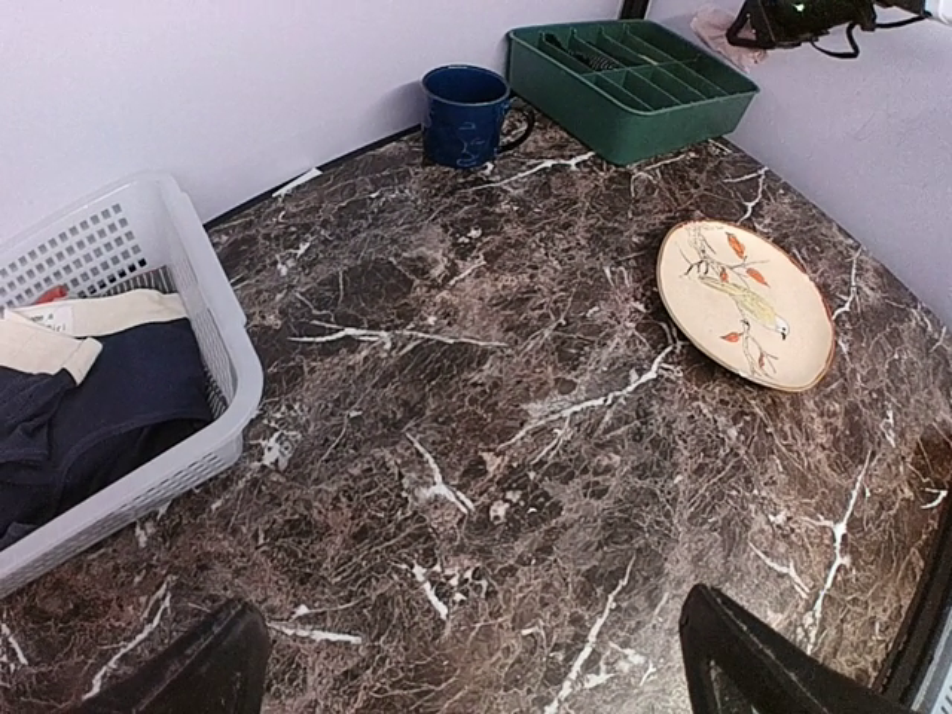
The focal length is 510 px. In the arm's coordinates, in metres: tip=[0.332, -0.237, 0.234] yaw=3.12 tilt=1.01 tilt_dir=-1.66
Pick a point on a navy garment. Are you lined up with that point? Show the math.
Navy garment: at (91, 432)
Where the gripper would land, going straight down: (435, 651)
Error right in the picture ≈ -0.236 m
Error up in the picture ≈ 0.108 m
Picture right, in the arm's axes = (cos(yaw), sin(yaw)) = (cos(3.12), sin(3.12)) = (-1.000, 0.022)
Picture up, in the arm's axes = (-sin(yaw), cos(yaw)) = (-0.022, -1.000)
Move = error right × picture right + error up × picture up = -0.236 × (-1.000, 0.022) + 0.108 × (-0.022, -1.000) = (0.234, -0.113) m
New position = tip + move = (0.332, -0.237) + (0.234, -0.113) = (0.566, -0.350) m
Distance to move = √(0.234² + (-0.113)²) = 0.260 m
Lined up (within 0.02 m)? 0.260 ≥ 0.02, so no
